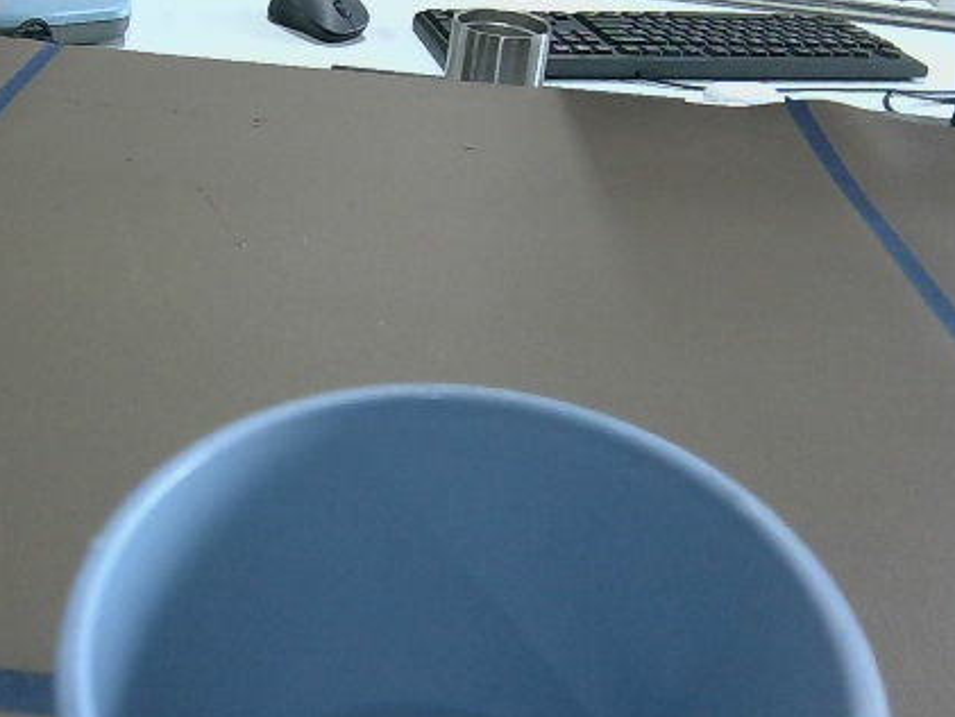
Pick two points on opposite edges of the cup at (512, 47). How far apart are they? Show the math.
True span: about 5.5 cm
Edge pixels: (451, 43), (548, 50)
Apparent span = sqrt((548 - 451)^2 + (50 - 43)^2) = 97 px
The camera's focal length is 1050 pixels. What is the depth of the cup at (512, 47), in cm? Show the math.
Distance from the camera = focal length * true span / apparent span = 1050 * 5.5 / 97 = 59.5 cm
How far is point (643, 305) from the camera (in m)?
0.383
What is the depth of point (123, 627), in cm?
15.7
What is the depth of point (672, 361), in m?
0.352
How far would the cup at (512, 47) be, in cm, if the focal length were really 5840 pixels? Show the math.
Distance from the camera = focal length * true span / apparent span = 5840 * 5.5 / 97 = 331.1 cm
